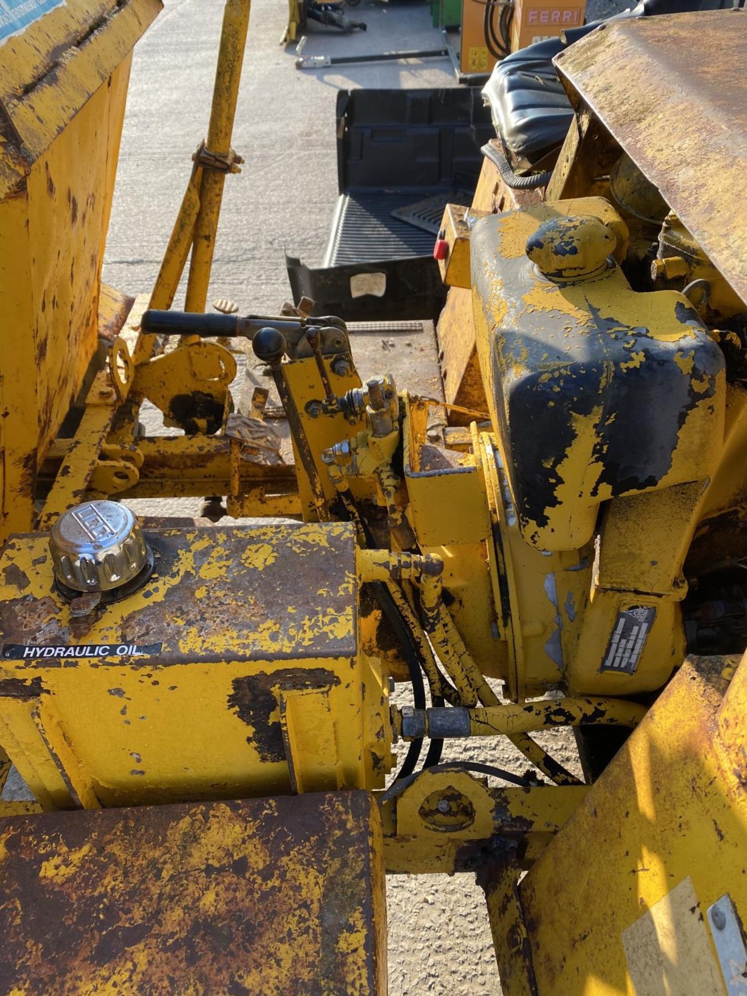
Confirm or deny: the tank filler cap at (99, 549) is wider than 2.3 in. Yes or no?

Yes.

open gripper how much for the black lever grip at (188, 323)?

1.0 in.

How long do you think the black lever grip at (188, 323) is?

4.1 in.

